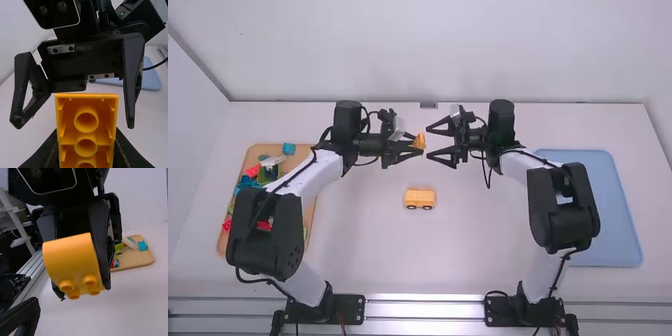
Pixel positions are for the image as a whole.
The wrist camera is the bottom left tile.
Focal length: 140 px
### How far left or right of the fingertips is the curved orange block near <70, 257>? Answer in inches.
0.9 inches left

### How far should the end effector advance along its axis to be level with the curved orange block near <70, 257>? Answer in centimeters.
about 0.8 centimeters

